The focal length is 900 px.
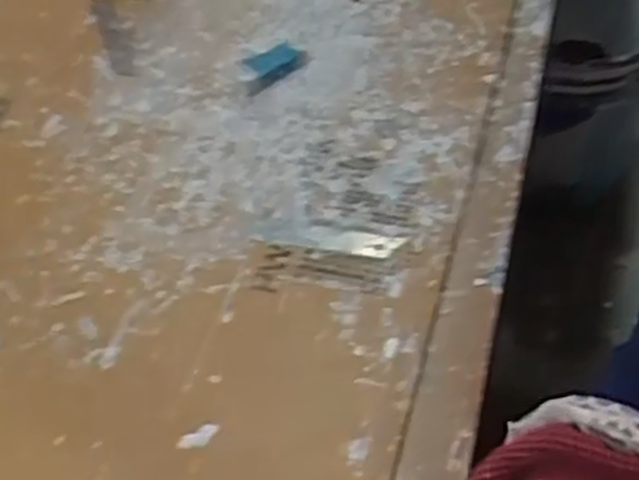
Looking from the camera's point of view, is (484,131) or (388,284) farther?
(484,131)

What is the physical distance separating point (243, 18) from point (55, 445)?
35.3 centimetres

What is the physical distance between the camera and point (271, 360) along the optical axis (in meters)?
0.502

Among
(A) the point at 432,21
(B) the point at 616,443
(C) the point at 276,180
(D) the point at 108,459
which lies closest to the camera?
(B) the point at 616,443

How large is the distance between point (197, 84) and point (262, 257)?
0.166 m

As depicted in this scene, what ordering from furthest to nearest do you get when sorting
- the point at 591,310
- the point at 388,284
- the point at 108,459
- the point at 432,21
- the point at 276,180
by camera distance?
the point at 591,310 → the point at 432,21 → the point at 276,180 → the point at 388,284 → the point at 108,459

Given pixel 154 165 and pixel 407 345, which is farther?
pixel 154 165

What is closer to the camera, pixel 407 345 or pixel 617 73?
pixel 407 345

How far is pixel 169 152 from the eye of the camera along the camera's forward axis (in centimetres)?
60.1

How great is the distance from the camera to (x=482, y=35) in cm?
64.6

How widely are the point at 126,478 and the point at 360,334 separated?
0.146 meters

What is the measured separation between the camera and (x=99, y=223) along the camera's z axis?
571 mm

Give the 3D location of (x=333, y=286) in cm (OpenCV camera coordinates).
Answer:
(0.8, 2.7, 52.5)

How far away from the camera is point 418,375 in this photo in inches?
19.24

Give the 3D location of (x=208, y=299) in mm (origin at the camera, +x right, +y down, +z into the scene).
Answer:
(-65, 34, 528)

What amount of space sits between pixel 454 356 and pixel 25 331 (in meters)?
0.246

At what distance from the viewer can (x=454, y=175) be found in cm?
57.3

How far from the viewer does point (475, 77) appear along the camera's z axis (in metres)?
0.620

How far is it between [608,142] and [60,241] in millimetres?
1208

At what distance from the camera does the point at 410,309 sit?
514 mm

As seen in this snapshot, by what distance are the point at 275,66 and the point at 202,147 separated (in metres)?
0.082

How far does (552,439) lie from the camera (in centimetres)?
35.5

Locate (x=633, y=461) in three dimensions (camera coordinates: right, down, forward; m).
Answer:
(0.116, 0.082, 0.333)
